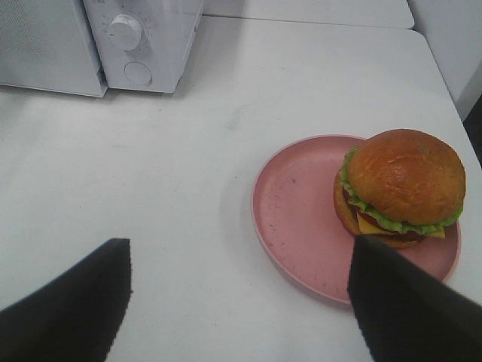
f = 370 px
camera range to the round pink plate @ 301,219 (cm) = 40.9
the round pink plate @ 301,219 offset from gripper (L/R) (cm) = 7.1 right
